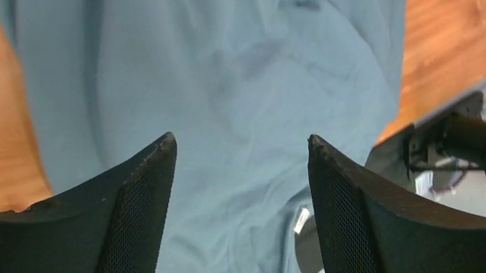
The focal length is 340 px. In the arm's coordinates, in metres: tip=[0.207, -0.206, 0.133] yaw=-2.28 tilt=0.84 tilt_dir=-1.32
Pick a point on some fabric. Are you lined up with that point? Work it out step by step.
Fabric: at (209, 13)
Going straight down, the gripper lands at: (148, 95)
Gap right in the picture: about 0.049 m
Gap up in the picture: about 0.059 m
Picture right, in the arm's axes = (cos(yaw), sin(yaw)) = (cos(-2.28), sin(-2.28)) = (-0.651, -0.759)
Picture up, in the arm's axes = (-sin(yaw), cos(yaw)) = (0.759, -0.651)
Move = gap right * picture right + gap up * picture up = 0.049 * (-0.651, -0.759) + 0.059 * (0.759, -0.651) = (0.013, -0.076) m
Goal = tip + move = (0.207, -0.206) + (0.013, -0.076) = (0.220, -0.282) m
Length of the move = sqrt(0.013^2 + (-0.076)^2) = 0.077 m
Lined up (within 0.02 m)? 0.077 >= 0.02, so no
